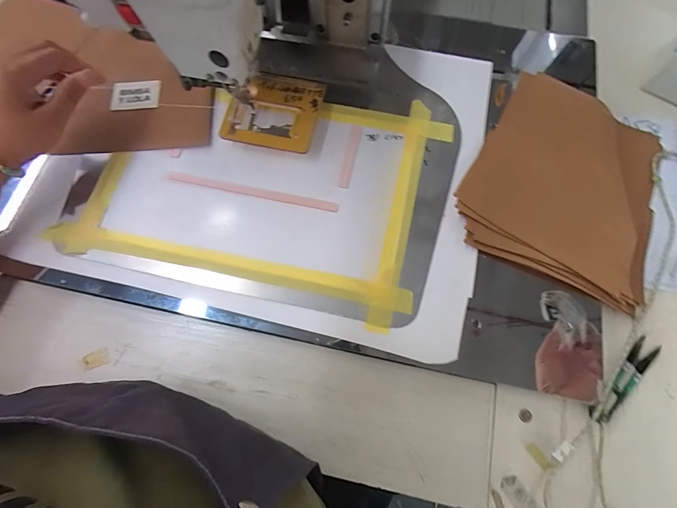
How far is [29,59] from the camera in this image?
305 millimetres

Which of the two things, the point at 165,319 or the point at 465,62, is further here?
the point at 465,62

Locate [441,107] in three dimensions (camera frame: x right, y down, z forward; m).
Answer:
(0.126, -0.180, 0.399)

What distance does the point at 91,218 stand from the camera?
357 mm

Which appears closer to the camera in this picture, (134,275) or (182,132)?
(134,275)

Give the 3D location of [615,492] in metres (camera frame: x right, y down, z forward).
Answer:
(0.252, 0.217, 0.294)

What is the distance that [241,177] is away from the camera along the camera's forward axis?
37.3 centimetres

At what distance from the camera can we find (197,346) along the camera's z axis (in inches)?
13.46

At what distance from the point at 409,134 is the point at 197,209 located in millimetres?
275

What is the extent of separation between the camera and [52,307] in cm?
35.2

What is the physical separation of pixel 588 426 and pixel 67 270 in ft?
1.793

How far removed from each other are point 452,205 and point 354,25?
0.750 feet

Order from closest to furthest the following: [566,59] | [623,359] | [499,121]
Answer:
1. [623,359]
2. [499,121]
3. [566,59]

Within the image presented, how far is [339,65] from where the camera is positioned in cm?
38.3

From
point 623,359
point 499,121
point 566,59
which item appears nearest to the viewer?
point 623,359

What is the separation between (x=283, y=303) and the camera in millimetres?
334

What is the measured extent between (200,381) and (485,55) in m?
0.515

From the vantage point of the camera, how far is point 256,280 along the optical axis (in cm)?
33.8

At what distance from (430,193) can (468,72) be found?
178 mm

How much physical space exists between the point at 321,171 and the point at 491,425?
0.314 m

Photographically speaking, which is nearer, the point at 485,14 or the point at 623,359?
the point at 623,359

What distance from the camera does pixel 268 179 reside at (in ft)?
1.212

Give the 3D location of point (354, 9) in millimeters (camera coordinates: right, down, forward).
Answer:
(17, -261, 345)
